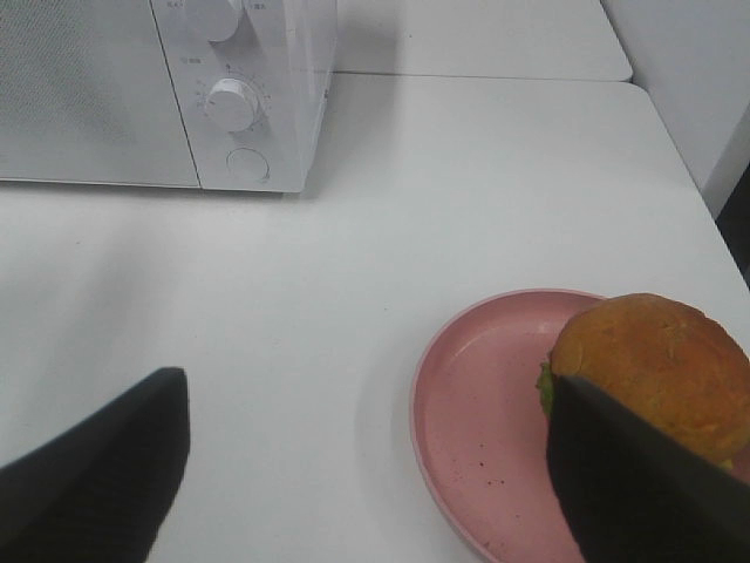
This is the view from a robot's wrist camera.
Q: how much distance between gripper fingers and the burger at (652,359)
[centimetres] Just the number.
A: 22.4
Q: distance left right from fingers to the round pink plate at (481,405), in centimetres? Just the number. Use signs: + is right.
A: 7.4
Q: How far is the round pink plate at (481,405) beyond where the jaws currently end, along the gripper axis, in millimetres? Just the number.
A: 222
